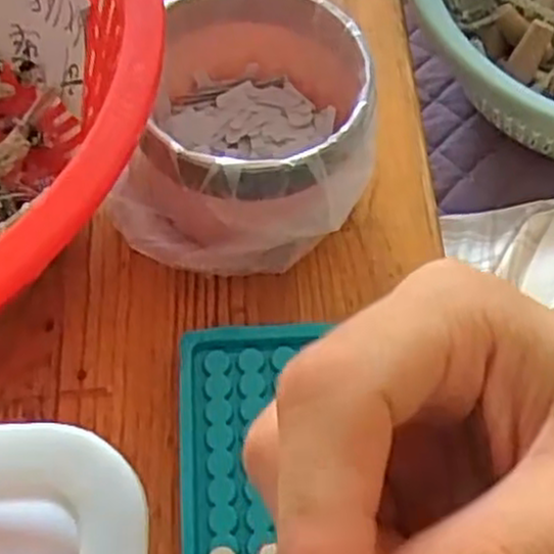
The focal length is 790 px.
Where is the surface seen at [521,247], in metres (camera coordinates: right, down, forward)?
(0.136, -0.016, 0.438)

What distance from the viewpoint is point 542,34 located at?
20.07 inches

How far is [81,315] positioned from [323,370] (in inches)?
11.19

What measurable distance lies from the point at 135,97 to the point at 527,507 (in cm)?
22.8

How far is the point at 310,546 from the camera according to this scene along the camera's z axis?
0.364 ft

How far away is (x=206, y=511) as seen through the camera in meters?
0.34

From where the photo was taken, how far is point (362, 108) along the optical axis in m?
0.35

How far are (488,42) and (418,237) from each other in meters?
0.21

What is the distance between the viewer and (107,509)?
23.0cm

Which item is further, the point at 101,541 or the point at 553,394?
the point at 101,541

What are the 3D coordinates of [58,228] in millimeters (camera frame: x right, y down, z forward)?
(-78, -17, 280)

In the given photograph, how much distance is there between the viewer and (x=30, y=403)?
365 mm

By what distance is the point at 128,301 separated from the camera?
39.1cm

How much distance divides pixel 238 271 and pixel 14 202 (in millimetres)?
110

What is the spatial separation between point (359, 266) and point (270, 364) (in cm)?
7.4

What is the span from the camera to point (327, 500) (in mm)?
112

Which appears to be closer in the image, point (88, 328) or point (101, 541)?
point (101, 541)

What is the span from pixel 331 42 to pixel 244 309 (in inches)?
5.52

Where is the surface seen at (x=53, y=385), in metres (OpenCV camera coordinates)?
(-0.103, 0.050, 0.369)

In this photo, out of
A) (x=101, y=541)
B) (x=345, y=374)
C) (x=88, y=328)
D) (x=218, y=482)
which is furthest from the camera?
(x=88, y=328)

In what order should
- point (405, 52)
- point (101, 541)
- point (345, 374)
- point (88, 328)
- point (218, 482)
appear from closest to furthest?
point (345, 374) < point (101, 541) < point (218, 482) < point (88, 328) < point (405, 52)

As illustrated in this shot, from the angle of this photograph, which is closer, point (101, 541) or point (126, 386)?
point (101, 541)

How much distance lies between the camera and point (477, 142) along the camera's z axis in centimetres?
55.6
